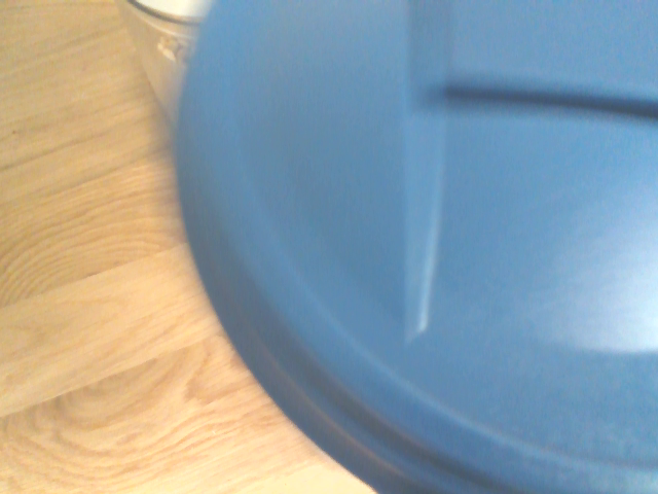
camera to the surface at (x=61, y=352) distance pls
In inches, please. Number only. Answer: 11.9
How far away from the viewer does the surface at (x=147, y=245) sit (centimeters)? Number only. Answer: 32.5
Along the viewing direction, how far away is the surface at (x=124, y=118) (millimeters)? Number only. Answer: 351
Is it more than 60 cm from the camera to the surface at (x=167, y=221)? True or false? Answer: false
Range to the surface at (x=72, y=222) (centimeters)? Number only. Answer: 32.7
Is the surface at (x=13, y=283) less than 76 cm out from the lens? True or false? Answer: true
